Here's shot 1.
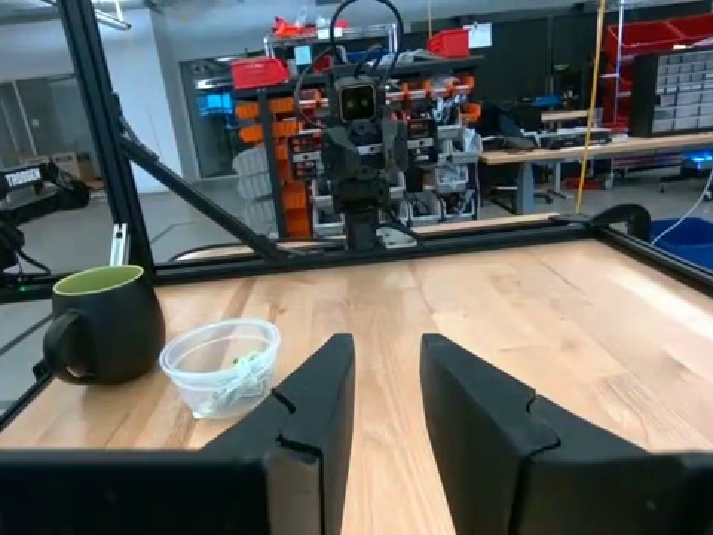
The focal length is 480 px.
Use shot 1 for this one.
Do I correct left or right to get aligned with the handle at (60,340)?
left

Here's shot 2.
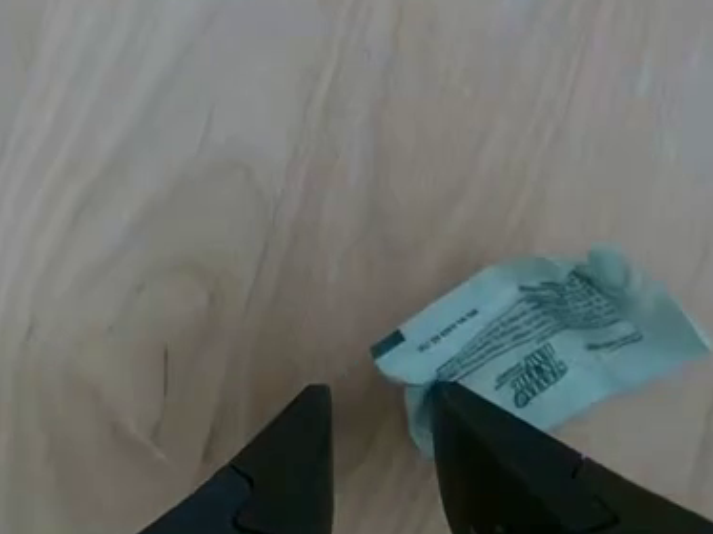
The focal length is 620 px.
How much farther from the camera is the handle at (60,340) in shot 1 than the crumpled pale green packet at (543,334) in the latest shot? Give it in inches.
12.0 inches

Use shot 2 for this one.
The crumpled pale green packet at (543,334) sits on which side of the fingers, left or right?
right

